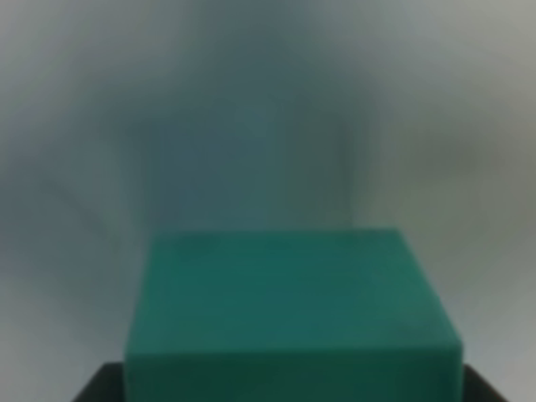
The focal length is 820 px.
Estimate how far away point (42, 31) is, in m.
0.134
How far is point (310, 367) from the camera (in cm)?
10.1
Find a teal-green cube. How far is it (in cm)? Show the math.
Location: (295, 360)
Opposite edges: (126, 372), (460, 372)
Apparent size = 460 - 126 = 334 px
Physical size: about 4.2 cm
Depth = focal length * physical size / apparent size = 820 * 4.2 / 334 = 10.3 cm
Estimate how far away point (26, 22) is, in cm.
13.3
